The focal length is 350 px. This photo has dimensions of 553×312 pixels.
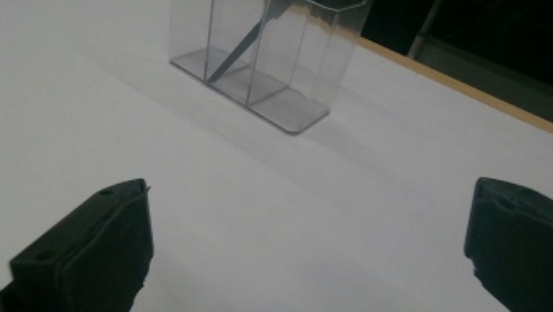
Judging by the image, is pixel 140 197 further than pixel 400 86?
No

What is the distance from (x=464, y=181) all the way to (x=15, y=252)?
0.269 meters

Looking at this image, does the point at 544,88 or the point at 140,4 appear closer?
the point at 140,4

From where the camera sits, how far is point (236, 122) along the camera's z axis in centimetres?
24.6

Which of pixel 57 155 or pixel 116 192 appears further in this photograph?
pixel 57 155

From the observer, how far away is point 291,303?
15.1 centimetres

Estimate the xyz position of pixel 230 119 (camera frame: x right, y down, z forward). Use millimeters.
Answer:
(-32, -25, 248)

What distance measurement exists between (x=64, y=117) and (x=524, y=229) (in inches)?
8.90

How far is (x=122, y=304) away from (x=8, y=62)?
23.8 cm

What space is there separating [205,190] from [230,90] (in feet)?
0.318

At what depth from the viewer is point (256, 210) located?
188 mm

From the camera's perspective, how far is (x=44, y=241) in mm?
63

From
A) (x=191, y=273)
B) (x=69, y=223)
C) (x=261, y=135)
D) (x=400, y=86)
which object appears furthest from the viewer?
(x=400, y=86)

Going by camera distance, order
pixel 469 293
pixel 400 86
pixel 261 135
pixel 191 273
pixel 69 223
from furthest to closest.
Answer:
pixel 400 86
pixel 261 135
pixel 469 293
pixel 191 273
pixel 69 223

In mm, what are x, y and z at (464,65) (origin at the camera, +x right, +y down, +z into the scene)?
(834, -400, 1581)

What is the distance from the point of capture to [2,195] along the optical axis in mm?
158

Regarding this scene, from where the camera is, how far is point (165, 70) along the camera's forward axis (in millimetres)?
277

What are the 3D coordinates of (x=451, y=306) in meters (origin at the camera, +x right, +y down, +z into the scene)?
(0.085, 0.073, 0.169)

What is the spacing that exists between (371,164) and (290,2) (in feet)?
0.385

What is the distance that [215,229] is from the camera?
0.562 feet

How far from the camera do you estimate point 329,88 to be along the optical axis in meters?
0.253

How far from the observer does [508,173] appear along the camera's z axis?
280 millimetres

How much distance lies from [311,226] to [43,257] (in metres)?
0.143
